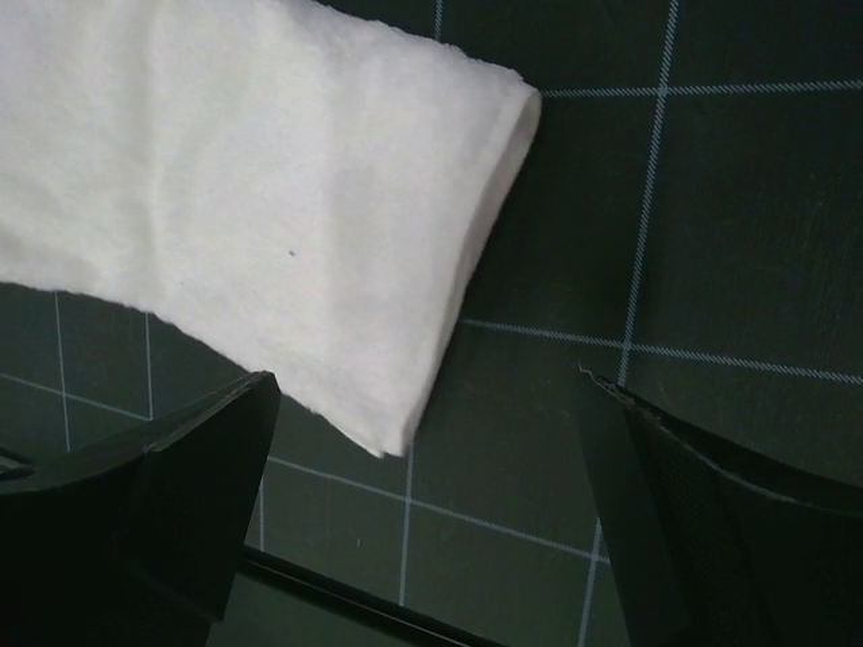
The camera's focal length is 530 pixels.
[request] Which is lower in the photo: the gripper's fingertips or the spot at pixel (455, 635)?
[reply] The spot at pixel (455, 635).
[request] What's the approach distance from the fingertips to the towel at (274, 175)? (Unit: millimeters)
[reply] 149 millimeters.
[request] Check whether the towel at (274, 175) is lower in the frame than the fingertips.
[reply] No.
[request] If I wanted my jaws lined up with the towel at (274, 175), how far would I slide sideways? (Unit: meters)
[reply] 0.080 meters left.
